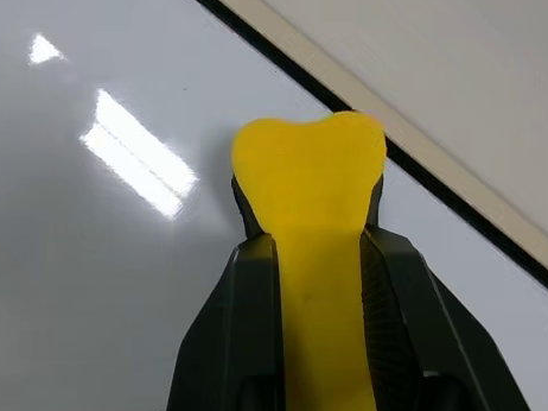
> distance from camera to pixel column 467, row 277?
roughly 116 mm
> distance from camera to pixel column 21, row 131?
roughly 112 mm
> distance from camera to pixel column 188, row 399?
roughly 60 mm
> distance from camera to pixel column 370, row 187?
roughly 103 mm
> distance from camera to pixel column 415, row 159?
roughly 123 mm
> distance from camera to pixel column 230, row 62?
roughly 122 mm
